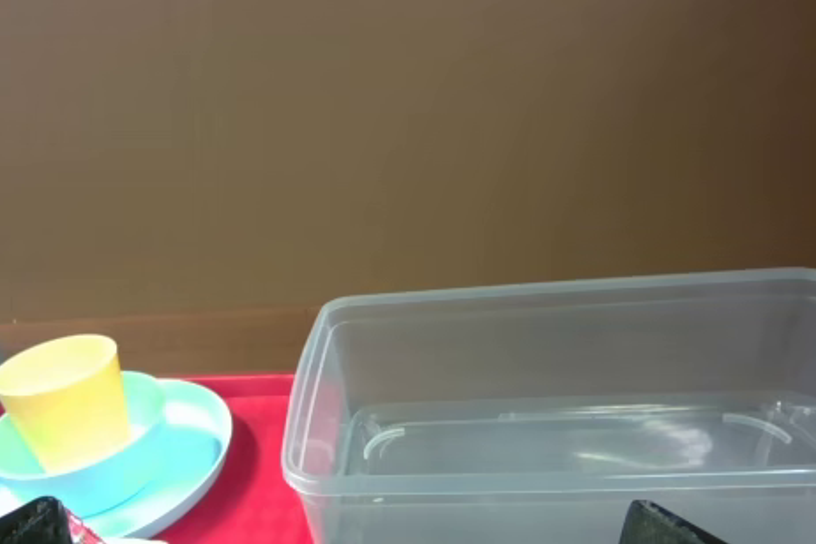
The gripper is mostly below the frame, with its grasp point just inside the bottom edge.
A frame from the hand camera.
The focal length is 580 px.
Question for the scene: gripper goes 50 cm ahead in its facing direction — is the blue plate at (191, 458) still beyond it? Write 1 for yes and 0 for no.
0
What is the distance that the fingertips are from the bowl at (92, 486)? (Unit: cm) Leave out the unit.
29.3
How far across, left or right, is the blue plate from the jaws? (Unit: cm) Leave out the unit. Count right as positive.
-10.6
Give the horizontal offset in the image from the fingertips to the yellow cup. (Unit: cm) Leave out the unit. Use signs: + is right.
-17.9
What is the depth gap between the gripper fingertips and the yellow cup, along the approach direction only? (Unit: cm) Leave out the unit.
23.0
